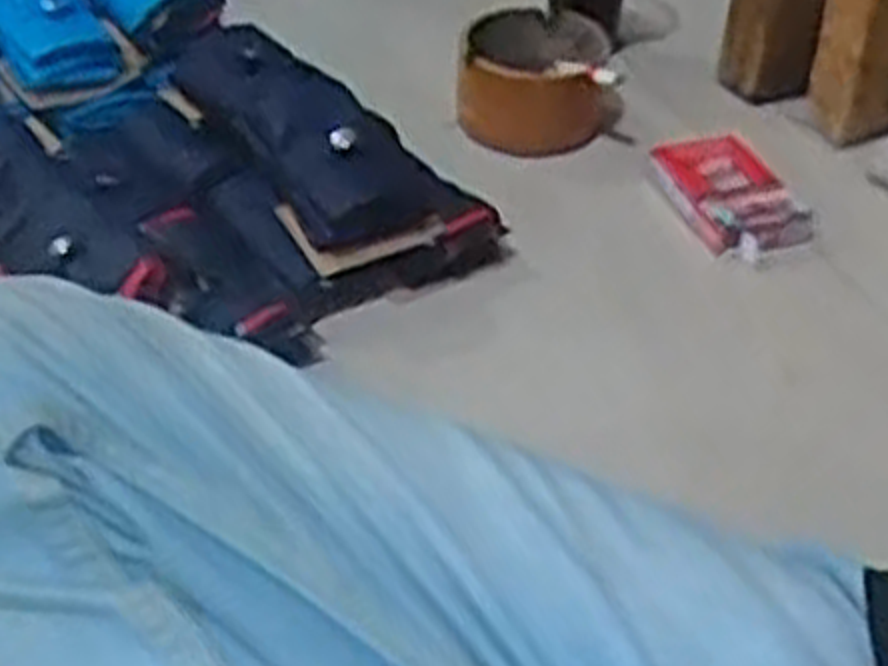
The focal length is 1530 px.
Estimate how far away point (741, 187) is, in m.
0.797
